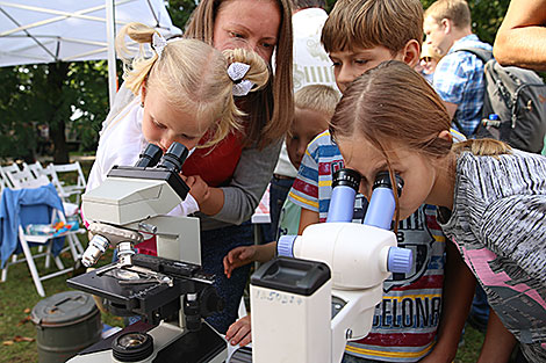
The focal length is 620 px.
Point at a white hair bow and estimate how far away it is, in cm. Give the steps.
Position in the image: (238, 78)
Opposite edges: (236, 62), (244, 95)
Apparent span = √((244 - 236)² + (95 - 62)²) = 34 px
True span ≈ 6.5 cm
Distance = focal length · true span / apparent span = 620 · 6.5 / 34 = 118.5 cm
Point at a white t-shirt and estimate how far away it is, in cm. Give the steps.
Position in the image: (307, 65)
Opposite edges: (289, 175), (316, 8)
Apparent span = √((316 - 289)² + (175 - 8)²) = 169 px
True span ≈ 50.6 cm
Distance = focal length · true span / apparent span = 620 · 50.6 / 169 = 185.6 cm
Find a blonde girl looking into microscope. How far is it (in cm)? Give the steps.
Position in the image: (177, 100)
Opposite edges: (84, 216), (242, 49)
Apparent span = √((242 - 84)² + (216 - 49)²) = 230 px
True span ≈ 42.7 cm
Distance = focal length · true span / apparent span = 620 · 42.7 / 230 = 115.1 cm
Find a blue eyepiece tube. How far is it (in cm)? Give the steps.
Position in the image: (382, 201)
Opposite edges: (375, 226), (388, 172)
Apparent span = √((388 - 375)² + (226 - 172)²) = 56 px
True span ≈ 7.9 cm
Distance = focal length · true span / apparent span = 620 · 7.9 / 56 = 87.5 cm
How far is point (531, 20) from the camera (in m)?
1.288
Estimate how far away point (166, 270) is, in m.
1.042
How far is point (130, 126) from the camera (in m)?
1.193
